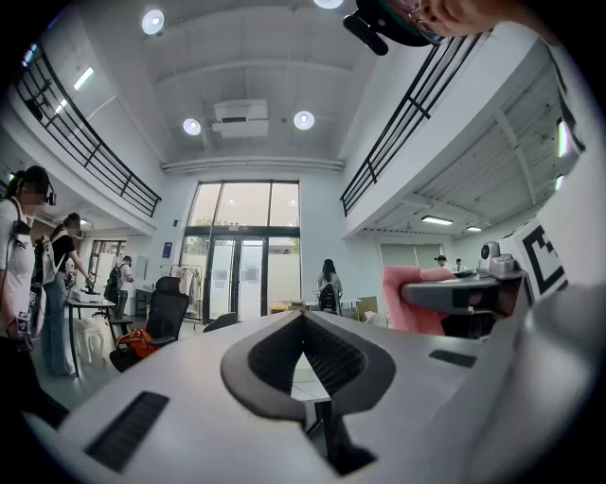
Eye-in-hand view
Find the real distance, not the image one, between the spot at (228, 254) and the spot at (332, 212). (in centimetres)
323.7 cm
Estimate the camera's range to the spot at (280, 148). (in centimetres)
436.3 cm
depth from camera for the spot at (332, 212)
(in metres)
4.205 m
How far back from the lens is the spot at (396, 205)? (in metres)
2.628 m
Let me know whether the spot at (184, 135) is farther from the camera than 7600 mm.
no
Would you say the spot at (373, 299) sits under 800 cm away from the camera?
yes
